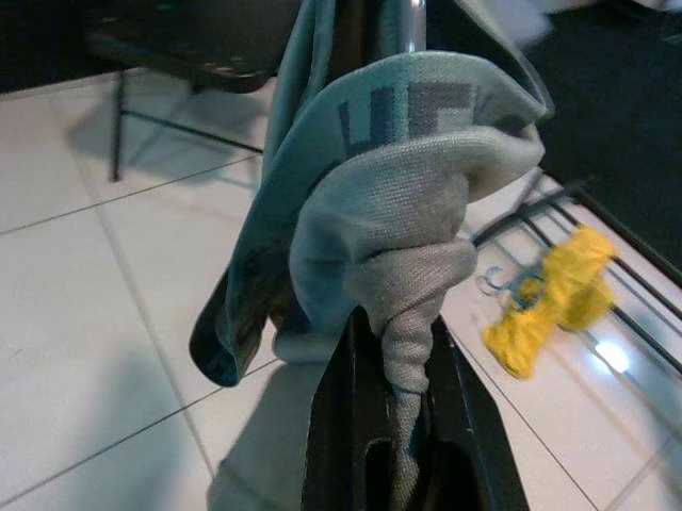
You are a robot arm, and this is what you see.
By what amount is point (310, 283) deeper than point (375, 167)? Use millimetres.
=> 36 millimeters
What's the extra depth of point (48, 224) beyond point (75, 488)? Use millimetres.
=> 225 millimeters
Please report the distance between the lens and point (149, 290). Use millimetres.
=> 786 millimeters
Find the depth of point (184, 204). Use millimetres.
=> 899 millimeters
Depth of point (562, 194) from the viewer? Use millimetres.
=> 926 millimeters
